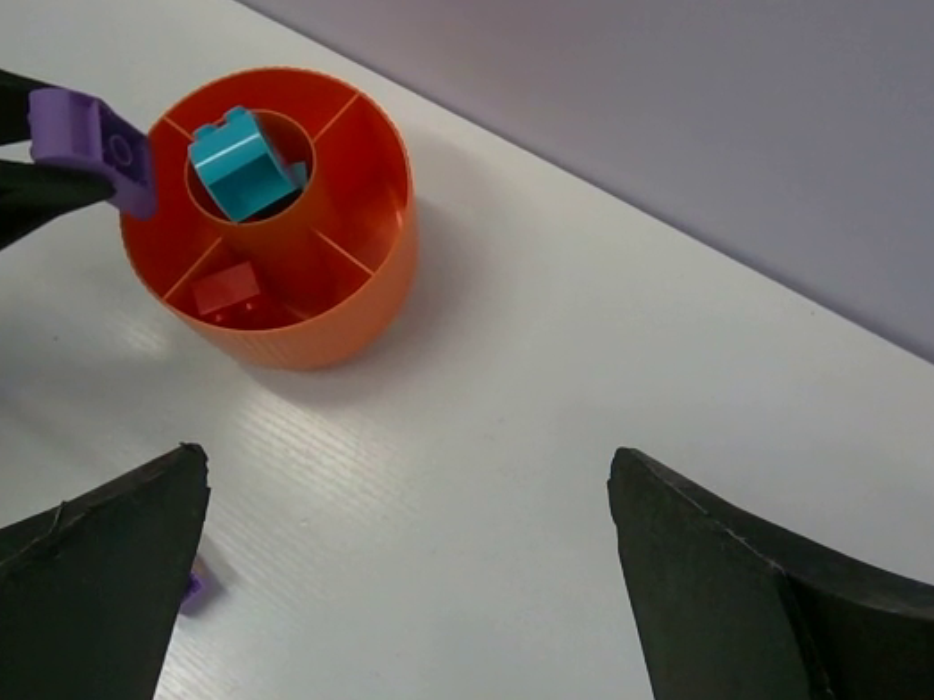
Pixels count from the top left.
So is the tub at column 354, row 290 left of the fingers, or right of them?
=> left
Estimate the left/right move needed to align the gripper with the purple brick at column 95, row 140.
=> 0.135 meters left
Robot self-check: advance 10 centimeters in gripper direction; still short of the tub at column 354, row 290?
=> yes
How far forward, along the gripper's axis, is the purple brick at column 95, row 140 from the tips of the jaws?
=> 0.176 meters
